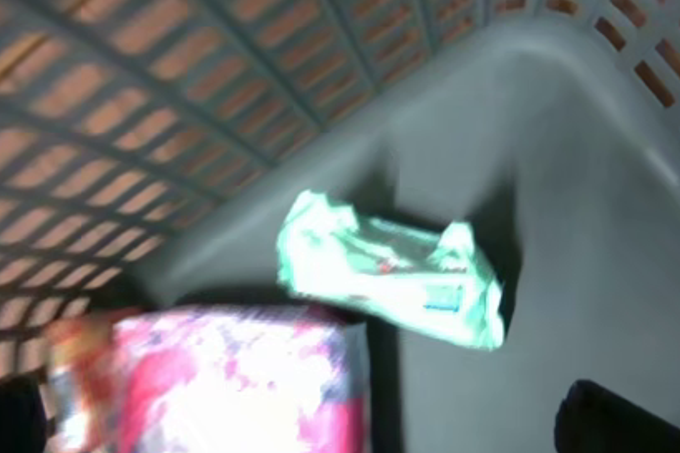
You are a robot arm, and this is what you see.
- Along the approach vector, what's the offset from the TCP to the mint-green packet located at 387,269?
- 154 millimetres
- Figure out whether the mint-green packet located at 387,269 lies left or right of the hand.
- right
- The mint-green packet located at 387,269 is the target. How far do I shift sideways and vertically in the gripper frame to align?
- 44 millimetres to the right, then 65 millimetres down
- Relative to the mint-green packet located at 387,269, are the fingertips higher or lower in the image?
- lower
